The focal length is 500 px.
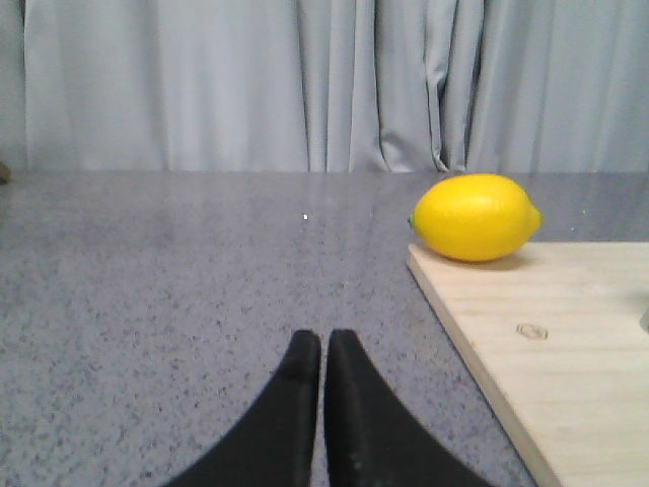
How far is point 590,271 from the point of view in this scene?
0.376 meters

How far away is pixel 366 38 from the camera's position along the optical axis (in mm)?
651

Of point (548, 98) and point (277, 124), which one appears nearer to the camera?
point (277, 124)

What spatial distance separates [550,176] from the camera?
735 millimetres

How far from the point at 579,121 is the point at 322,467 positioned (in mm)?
701

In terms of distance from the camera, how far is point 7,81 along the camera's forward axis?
624 millimetres

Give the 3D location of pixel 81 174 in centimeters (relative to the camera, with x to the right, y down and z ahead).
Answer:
(-31.9, -6.4, 66.0)

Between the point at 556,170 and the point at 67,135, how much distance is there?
2.281 feet

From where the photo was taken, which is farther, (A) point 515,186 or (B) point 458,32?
(B) point 458,32

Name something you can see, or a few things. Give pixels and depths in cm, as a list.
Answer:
- grey countertop [183, 295]: 35.5 cm

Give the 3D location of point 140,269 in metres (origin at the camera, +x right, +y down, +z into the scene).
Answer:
(-0.145, 0.036, 0.394)

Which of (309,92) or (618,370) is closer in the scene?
(618,370)

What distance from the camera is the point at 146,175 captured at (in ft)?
2.186

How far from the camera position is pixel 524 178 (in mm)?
718

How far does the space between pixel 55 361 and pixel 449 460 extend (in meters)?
0.272

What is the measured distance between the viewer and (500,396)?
0.238 metres

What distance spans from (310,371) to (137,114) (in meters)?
0.645

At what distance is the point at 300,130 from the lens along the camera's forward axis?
70.0cm
